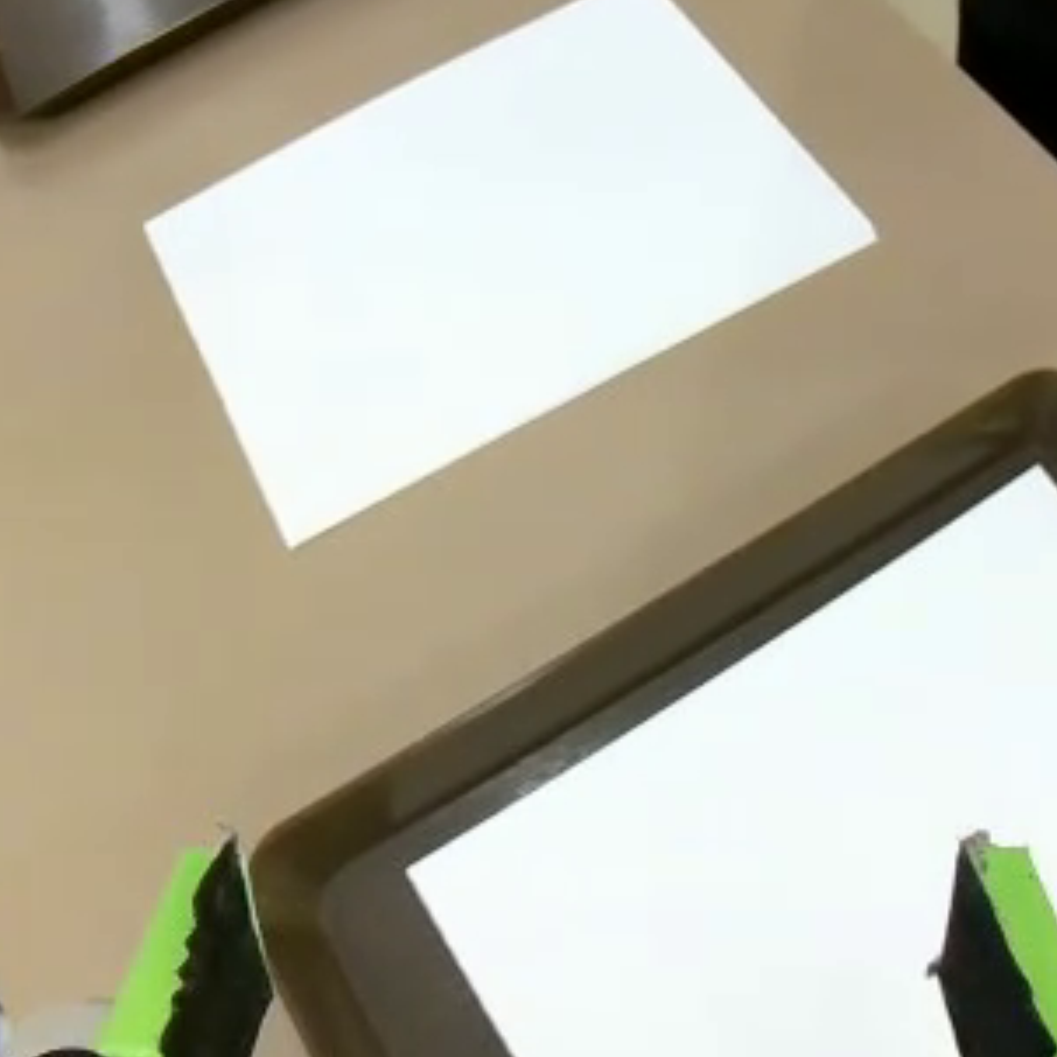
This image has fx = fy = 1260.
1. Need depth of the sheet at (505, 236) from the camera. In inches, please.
about 22.9 inches
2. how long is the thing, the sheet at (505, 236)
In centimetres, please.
about 29.5 centimetres
